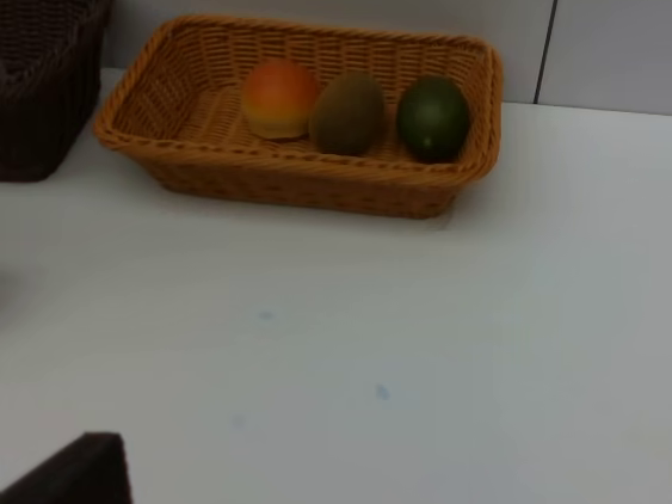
Operator: Scanned at equal distance, which of the orange-red fruit @ 279,91 or the orange basket @ 173,117 would fill more pixels of a time-of-flight sensor's image?
Robot: the orange basket
Operator: Suppose the length of the orange basket @ 173,117 minus the length of the orange-red fruit @ 279,91 came out above zero. Must something have gone wrong?
Robot: no
